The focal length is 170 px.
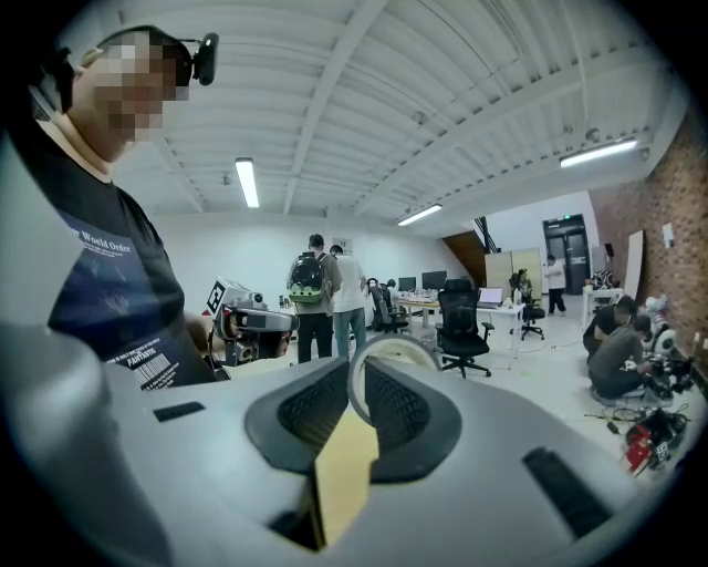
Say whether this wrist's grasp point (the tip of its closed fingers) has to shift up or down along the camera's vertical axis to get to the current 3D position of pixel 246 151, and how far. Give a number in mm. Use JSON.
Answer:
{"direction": "up", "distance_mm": 1689}

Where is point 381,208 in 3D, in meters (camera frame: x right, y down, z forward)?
(0.635, -1.712, 3.895)

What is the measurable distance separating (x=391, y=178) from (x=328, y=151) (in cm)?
113.5

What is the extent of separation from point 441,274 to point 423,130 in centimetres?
245.5

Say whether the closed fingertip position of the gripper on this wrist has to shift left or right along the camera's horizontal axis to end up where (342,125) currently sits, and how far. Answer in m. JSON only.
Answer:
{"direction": "left", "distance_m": 0.136}

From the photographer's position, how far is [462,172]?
7.479ft

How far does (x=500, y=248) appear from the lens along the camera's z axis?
5026 mm

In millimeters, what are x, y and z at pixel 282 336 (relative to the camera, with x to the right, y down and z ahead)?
(-126, 100, 270)

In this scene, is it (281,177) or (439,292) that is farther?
(281,177)

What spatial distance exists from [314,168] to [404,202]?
2184mm

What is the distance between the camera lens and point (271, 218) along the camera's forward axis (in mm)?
3231

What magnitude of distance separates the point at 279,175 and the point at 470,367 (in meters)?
3.78

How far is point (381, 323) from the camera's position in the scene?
8.649ft

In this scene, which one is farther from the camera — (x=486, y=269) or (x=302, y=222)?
(x=486, y=269)

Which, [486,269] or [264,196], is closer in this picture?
[264,196]

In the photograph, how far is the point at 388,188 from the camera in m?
2.61

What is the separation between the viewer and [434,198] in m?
3.37

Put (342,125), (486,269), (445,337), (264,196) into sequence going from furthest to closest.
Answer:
(486,269)
(264,196)
(445,337)
(342,125)

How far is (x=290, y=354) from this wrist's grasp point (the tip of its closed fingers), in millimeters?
3022

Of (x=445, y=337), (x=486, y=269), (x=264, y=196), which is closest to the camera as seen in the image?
(x=445, y=337)

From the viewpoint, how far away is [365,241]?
13.371 feet

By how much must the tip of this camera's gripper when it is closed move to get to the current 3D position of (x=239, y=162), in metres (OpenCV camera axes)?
(-1.197, -1.265, 1.219)

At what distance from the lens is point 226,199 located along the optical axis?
265.7cm

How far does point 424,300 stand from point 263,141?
3.40 metres

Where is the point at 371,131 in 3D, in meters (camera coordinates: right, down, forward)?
(0.187, -1.726, 1.580)

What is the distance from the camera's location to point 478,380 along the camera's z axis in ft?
4.75

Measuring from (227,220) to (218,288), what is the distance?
144.86 inches
